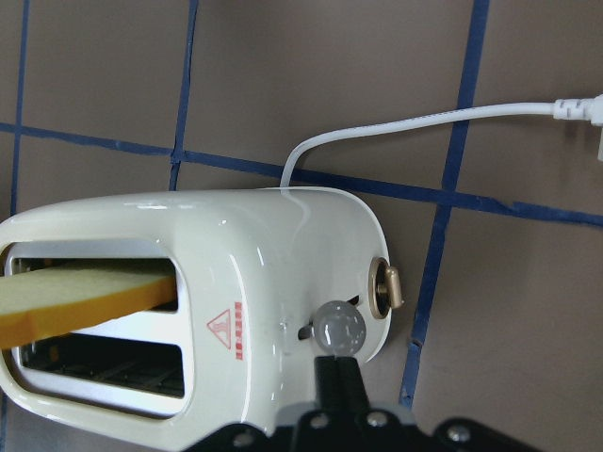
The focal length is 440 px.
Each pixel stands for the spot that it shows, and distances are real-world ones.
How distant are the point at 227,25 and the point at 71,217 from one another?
225 millimetres

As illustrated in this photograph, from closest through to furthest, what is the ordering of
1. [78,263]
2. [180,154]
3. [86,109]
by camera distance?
[78,263], [180,154], [86,109]

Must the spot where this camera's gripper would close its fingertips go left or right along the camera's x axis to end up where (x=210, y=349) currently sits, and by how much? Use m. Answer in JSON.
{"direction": "left", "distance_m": 0.052}

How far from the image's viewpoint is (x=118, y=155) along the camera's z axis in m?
0.430

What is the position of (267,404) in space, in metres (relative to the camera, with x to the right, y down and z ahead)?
(-0.017, 0.075, 0.180)

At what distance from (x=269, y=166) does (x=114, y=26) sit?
8.84 inches

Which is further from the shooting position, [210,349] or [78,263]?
[78,263]

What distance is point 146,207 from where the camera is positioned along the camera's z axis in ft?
0.663

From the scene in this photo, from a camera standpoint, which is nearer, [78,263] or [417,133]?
[78,263]

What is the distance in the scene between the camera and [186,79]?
0.387 metres

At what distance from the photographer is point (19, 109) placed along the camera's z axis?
493 mm

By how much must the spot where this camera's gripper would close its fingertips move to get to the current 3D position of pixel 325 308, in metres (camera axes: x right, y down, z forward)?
(-0.003, -0.022, 0.035)

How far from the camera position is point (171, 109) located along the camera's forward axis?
39.7 centimetres

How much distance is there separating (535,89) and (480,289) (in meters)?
0.131

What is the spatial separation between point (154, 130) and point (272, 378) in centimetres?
30.3

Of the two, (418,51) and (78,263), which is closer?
(78,263)

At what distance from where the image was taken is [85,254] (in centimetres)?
21.8

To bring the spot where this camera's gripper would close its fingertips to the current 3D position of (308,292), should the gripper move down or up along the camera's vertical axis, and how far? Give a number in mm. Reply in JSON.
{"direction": "up", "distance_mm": 28}

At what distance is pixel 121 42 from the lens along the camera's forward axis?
0.420 m

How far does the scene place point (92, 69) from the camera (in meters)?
0.439

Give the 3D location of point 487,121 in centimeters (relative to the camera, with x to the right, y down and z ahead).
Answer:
(11.6, -6.5, 28.1)

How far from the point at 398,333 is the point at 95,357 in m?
0.200

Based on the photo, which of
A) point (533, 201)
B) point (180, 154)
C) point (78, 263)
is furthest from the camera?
point (180, 154)

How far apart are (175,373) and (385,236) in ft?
0.551

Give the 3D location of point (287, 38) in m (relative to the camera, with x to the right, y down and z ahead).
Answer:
(-0.015, -0.145, 0.341)

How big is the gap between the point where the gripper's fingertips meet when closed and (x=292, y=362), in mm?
31

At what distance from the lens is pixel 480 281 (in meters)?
0.289
